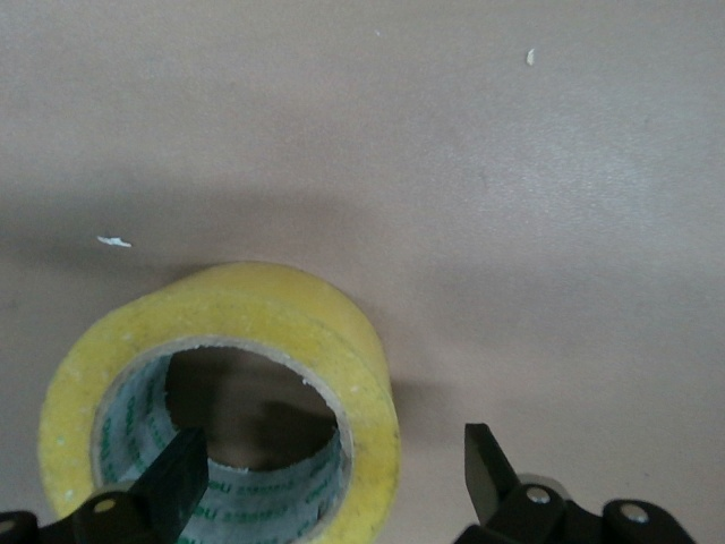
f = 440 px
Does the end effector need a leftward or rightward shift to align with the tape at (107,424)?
For the tape at (107,424), it's left.
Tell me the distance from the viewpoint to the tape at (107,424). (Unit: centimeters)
I'd say 13.2 cm.
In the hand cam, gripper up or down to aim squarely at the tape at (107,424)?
Camera frame says up.
